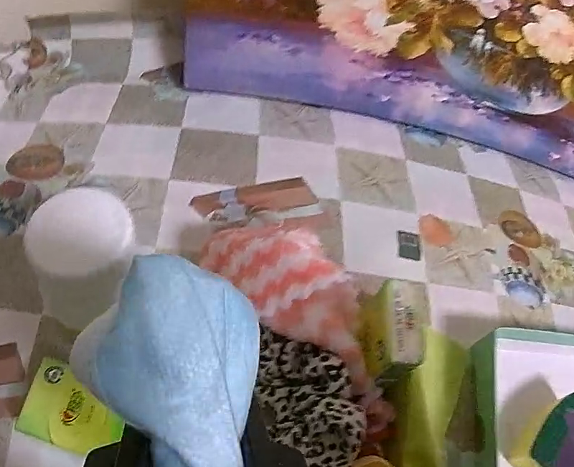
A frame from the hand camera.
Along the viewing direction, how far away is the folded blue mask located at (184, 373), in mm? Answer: 89 mm
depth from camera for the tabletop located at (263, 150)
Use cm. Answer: 36.8 cm
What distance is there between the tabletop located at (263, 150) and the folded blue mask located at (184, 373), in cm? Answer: 29.6 cm
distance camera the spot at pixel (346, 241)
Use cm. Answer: 32.9 cm
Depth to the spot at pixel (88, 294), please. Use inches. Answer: 6.9 in
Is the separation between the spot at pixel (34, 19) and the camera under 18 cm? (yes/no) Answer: no
